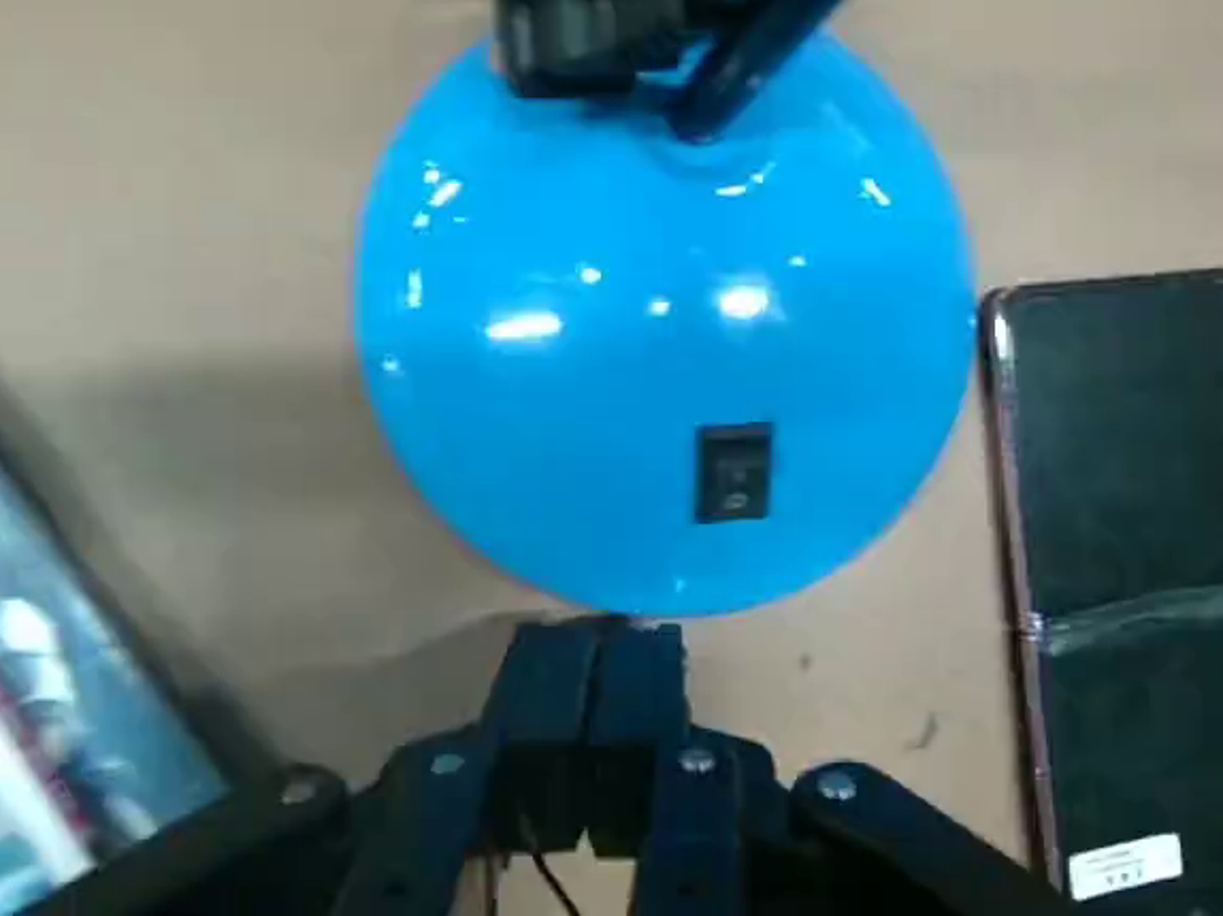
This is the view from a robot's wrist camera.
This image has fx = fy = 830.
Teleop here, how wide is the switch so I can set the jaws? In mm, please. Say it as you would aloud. Fourteen millimetres
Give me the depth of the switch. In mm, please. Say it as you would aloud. One hundred fifty-seven millimetres
